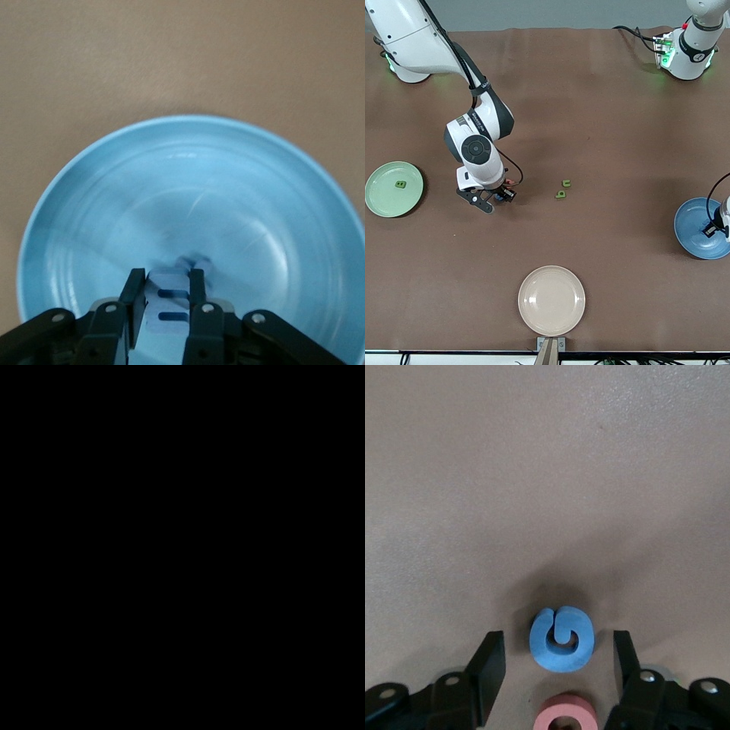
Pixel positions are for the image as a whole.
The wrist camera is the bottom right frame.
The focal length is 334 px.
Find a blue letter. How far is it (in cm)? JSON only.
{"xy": [561, 639], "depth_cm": 16.1}
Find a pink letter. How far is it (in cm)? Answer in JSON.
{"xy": [562, 712], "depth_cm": 16.3}
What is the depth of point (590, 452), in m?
0.16
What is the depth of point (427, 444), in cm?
15.5
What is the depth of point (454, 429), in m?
0.15
